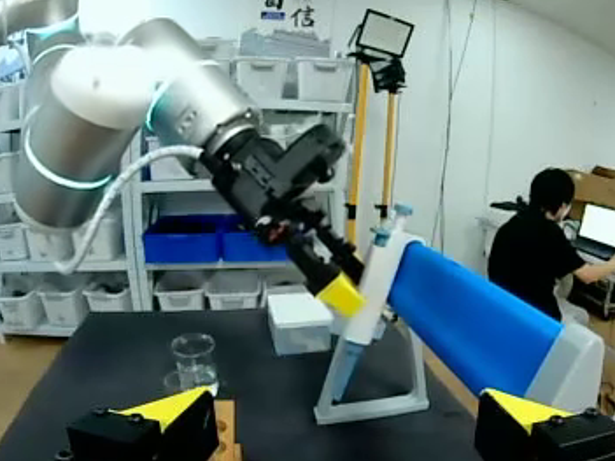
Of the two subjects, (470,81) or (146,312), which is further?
(470,81)

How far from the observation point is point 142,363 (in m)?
0.58

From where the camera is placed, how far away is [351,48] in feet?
5.44

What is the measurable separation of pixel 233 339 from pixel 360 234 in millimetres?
1917

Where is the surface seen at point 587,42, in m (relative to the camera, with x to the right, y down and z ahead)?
(2.681, -1.979, 2.539)

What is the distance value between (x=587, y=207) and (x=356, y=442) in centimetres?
206.1

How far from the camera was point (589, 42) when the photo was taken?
2.54 metres

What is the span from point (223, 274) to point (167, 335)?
5.154ft

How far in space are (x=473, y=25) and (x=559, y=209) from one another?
1.88 meters

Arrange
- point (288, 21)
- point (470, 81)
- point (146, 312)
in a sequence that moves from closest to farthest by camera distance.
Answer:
point (146, 312) → point (288, 21) → point (470, 81)

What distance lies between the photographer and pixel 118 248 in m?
1.91

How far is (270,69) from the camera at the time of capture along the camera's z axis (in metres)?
1.80

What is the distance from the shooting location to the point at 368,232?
253.2 cm

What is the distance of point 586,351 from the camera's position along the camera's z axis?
0.14m

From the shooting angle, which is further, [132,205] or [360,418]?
[132,205]

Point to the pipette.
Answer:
(356, 318)

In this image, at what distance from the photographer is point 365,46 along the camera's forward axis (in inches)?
63.40

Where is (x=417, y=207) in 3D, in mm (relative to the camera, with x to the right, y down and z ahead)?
(797, -174, 2608)
